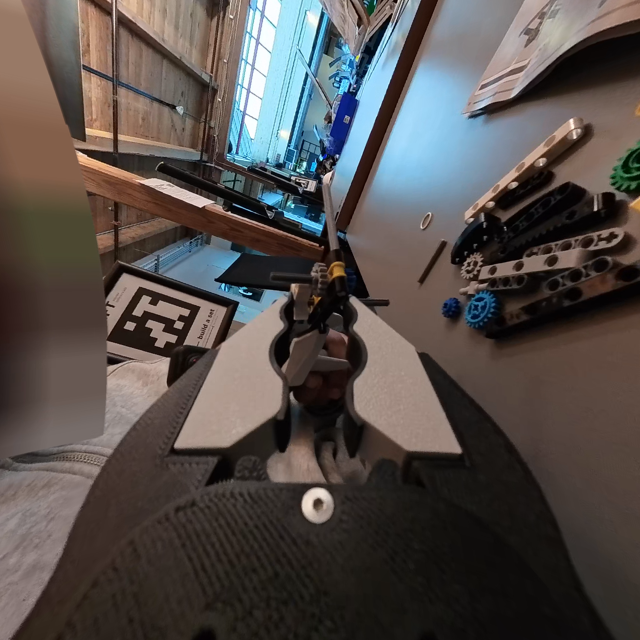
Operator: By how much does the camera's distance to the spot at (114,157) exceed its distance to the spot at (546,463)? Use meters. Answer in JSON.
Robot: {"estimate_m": 3.09}
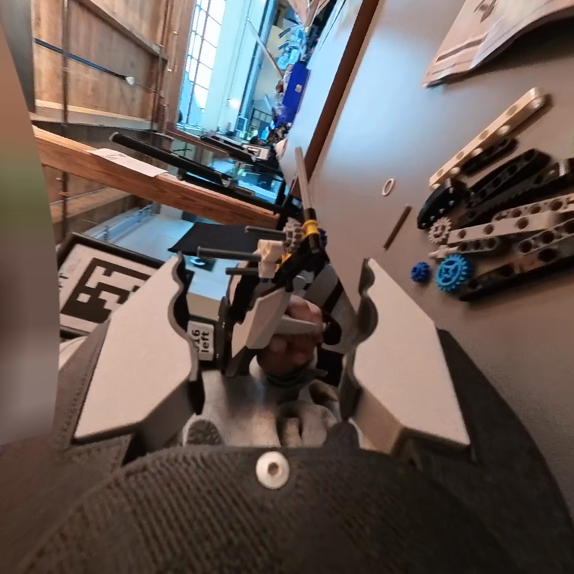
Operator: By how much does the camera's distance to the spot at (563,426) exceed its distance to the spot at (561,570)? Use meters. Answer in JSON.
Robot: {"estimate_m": 0.06}
